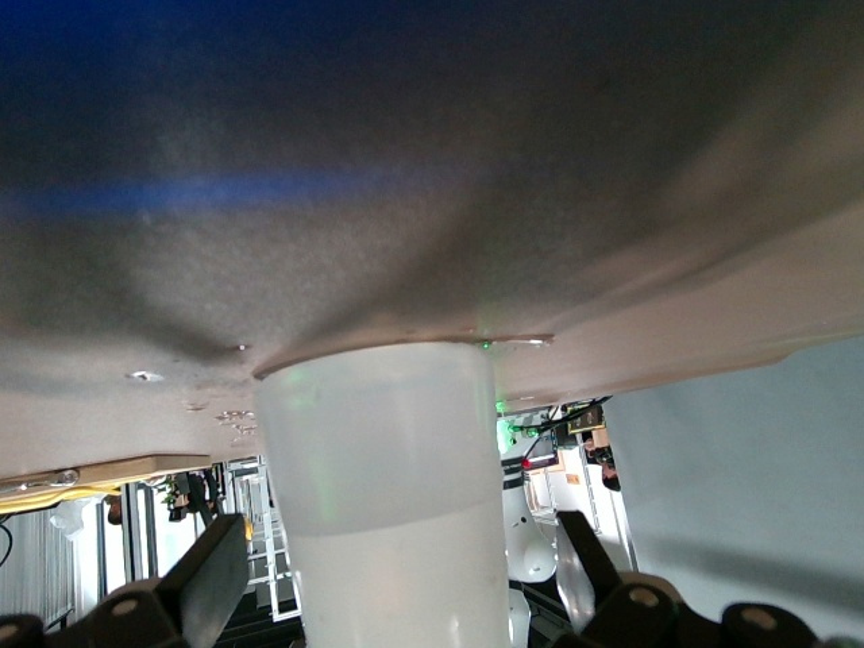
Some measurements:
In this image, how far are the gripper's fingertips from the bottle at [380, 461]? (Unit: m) Estimated at 0.052 meters.
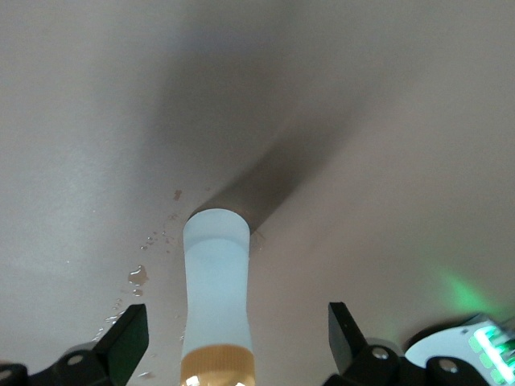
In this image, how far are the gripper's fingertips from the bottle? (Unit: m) Estimated at 0.100 meters.
